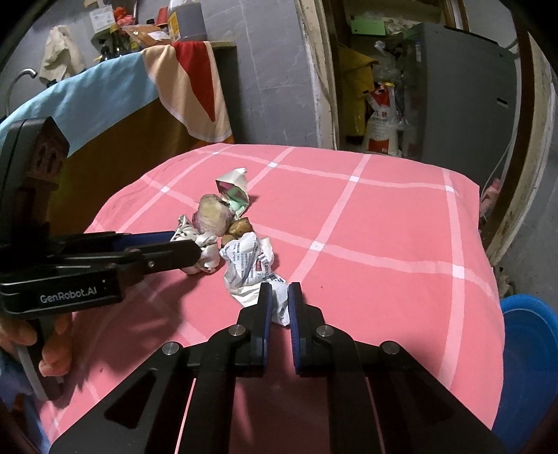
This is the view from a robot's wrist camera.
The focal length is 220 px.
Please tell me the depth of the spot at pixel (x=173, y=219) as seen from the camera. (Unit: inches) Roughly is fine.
The camera is 8 in from the spot at pixel (x=173, y=219).

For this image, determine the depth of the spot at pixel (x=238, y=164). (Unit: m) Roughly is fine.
That's 0.28 m.

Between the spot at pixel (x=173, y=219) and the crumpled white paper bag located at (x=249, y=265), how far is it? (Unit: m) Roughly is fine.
About 0.13 m apart.

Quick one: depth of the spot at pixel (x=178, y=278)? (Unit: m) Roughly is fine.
That's 0.15 m.

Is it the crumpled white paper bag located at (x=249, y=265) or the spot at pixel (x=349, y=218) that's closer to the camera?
Going with the crumpled white paper bag located at (x=249, y=265).

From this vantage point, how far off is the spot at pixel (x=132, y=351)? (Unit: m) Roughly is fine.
It's about 0.11 m away.

